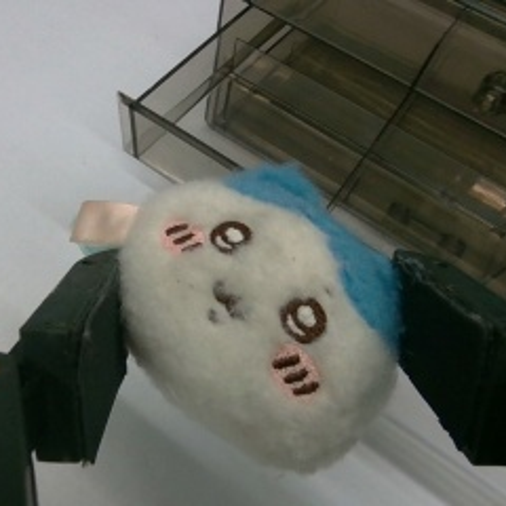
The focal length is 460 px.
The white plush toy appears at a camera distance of 69mm.
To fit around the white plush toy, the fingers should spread 51mm.
